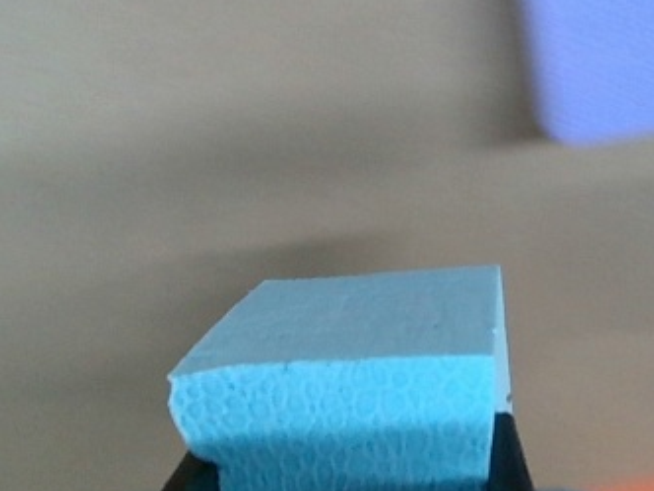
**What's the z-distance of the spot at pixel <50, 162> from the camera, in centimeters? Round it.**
32 centimeters

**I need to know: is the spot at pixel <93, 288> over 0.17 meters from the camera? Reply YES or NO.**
YES

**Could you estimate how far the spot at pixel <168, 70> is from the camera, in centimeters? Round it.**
30 centimeters

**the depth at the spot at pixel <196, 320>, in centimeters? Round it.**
33 centimeters

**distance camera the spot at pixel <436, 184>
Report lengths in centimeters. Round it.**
29 centimeters

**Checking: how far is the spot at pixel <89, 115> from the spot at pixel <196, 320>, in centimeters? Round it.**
9 centimeters

